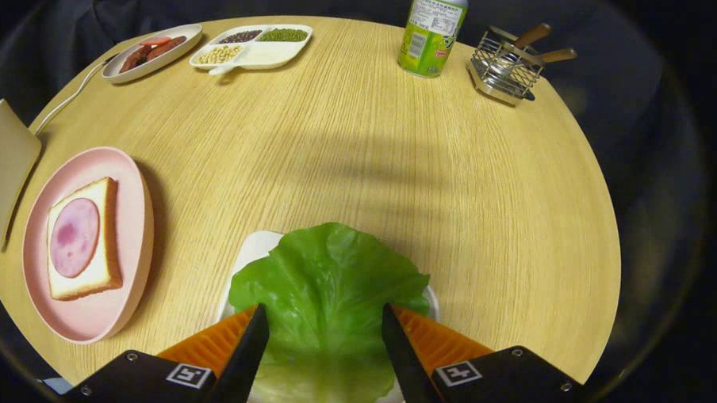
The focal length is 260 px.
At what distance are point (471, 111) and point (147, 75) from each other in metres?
0.497

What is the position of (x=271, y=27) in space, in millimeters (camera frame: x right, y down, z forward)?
(-132, -338, 323)

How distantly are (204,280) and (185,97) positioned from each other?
0.844 ft

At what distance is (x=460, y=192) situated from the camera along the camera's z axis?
0.217m

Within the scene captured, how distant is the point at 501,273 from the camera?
0.609 ft

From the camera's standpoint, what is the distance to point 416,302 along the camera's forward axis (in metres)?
0.145

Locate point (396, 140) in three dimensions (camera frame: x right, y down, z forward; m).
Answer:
(0.037, -0.065, 0.237)

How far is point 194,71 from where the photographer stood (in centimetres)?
27.7

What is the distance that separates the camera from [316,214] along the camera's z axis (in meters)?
0.194

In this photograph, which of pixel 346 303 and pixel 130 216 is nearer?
pixel 346 303

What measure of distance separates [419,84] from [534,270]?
0.877 ft

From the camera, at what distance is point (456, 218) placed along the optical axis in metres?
0.205

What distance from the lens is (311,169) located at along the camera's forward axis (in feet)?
0.698

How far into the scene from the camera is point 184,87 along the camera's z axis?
0.258 metres

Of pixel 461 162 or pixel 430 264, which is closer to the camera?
pixel 430 264

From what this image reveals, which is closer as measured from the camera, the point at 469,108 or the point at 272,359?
the point at 272,359

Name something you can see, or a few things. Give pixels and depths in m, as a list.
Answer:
- large green lettuce leaf (324, 298): 0.134 m
- white tray (252, 247): 0.173 m
- pink plate (128, 188): 0.160 m
- green-labelled bottle (433, 21): 0.209 m

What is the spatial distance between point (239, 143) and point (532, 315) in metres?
0.324
